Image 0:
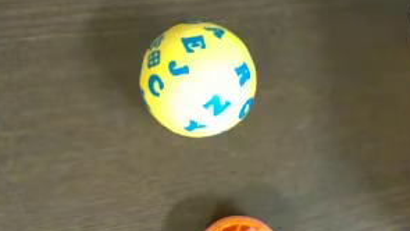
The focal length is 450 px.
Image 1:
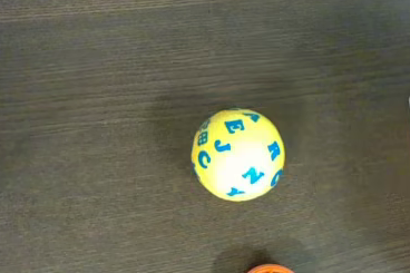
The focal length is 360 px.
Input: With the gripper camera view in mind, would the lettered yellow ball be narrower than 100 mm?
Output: yep
